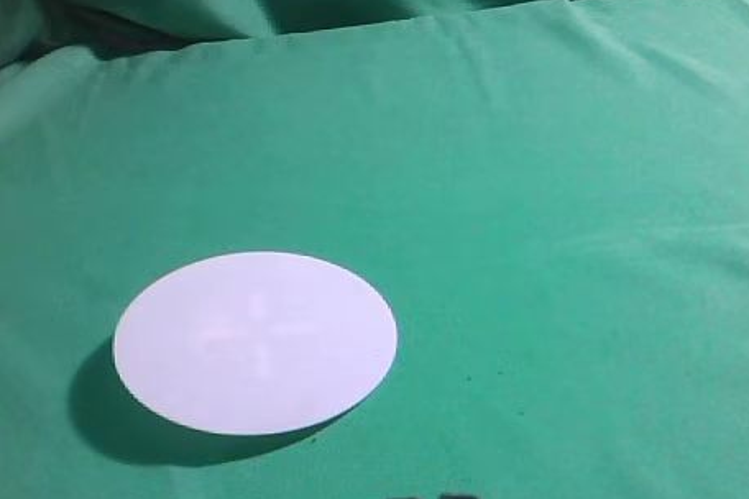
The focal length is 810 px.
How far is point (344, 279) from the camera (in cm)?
37.5
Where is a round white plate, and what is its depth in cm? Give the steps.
Location: (263, 342)
Opposite edges: (114, 343), (396, 343)
Apparent size = 396 - 114 = 282 px
True size ≈ 11.7 cm
Depth = focal length · true size / apparent size = 810 · 11.7 / 282 = 33.6 cm
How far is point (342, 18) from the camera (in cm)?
68.3
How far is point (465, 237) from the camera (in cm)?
40.8
